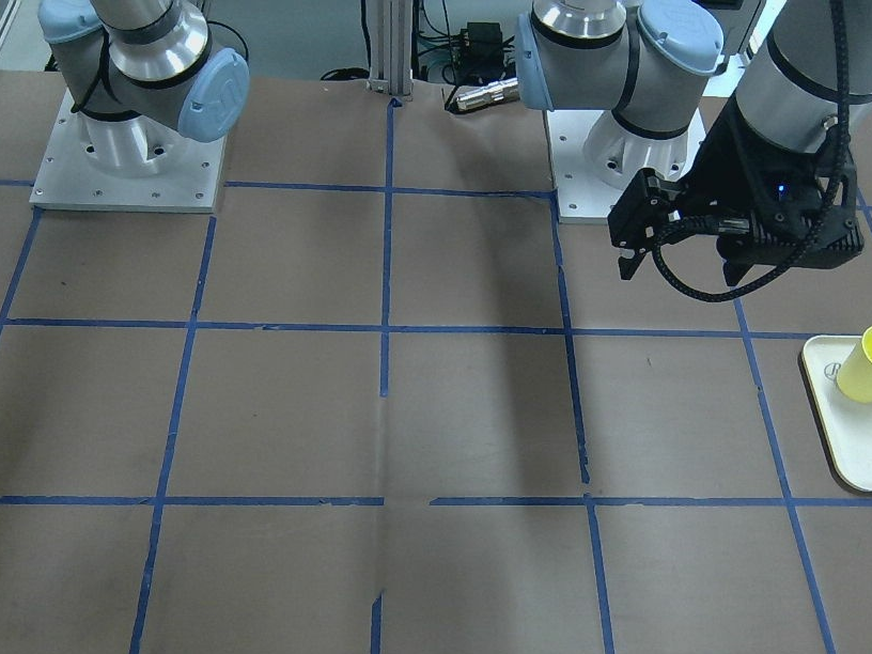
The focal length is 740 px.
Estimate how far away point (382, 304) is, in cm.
98.7
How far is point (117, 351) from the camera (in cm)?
93.8
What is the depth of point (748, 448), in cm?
90.7
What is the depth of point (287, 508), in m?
0.839
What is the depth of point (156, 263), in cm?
100.2
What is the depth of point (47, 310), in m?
0.955
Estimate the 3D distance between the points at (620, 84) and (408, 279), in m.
0.367
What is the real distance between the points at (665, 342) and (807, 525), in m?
0.281
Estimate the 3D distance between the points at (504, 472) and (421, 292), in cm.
28.0
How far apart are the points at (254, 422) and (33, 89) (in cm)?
70.6
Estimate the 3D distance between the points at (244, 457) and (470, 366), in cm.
30.0
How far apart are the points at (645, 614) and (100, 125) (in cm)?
93.8
